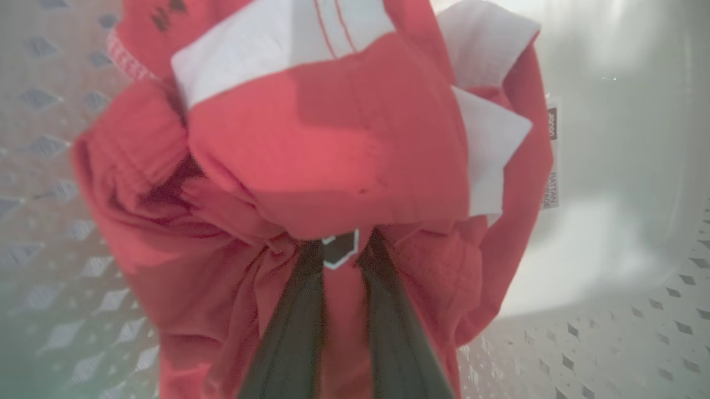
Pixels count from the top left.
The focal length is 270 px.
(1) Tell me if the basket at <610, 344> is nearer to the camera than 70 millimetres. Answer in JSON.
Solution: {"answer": false}
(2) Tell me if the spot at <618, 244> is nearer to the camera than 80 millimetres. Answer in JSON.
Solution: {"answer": false}
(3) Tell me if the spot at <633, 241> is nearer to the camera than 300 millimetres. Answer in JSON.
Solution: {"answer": true}
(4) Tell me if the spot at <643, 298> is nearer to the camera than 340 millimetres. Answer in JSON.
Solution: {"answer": true}
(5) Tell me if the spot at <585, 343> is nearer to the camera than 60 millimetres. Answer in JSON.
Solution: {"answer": false}
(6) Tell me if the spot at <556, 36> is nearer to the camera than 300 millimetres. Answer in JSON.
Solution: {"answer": true}
